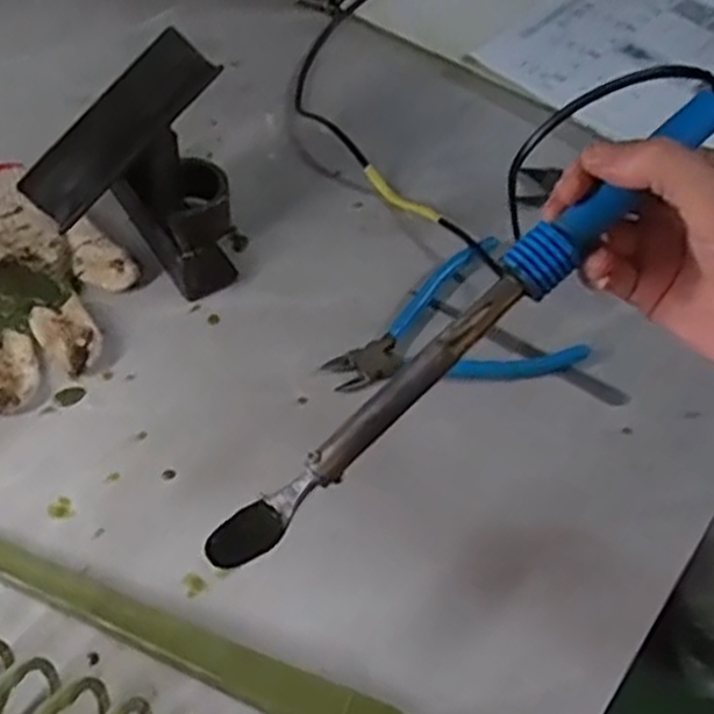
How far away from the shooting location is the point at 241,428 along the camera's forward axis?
0.520m

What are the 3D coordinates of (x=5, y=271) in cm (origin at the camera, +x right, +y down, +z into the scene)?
(-22.7, -5.5, 57.1)

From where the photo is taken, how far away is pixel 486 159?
26.44 inches

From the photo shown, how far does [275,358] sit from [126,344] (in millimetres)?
91

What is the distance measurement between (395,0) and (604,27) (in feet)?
0.583

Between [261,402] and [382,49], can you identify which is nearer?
[261,402]

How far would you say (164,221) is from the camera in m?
0.562

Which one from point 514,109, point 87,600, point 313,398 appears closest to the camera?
point 87,600

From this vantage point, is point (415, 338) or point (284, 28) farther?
point (284, 28)

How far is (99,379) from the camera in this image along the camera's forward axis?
0.529 m

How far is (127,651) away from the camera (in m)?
0.425

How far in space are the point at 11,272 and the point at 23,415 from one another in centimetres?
11.0

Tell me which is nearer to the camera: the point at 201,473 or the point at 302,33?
the point at 201,473

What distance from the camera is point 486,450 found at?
0.510m

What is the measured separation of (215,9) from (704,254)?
589mm

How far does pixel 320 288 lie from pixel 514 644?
24.9cm

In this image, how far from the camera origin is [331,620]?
44.5 cm

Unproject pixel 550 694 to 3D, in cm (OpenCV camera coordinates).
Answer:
(8.9, 15.7, 42.8)

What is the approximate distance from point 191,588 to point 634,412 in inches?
10.69

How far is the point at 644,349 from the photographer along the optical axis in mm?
546

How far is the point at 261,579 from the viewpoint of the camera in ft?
1.474

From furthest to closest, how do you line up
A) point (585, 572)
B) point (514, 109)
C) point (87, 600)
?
point (514, 109), point (585, 572), point (87, 600)

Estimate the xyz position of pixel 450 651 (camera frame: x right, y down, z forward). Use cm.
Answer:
(4.5, 14.3, 44.5)
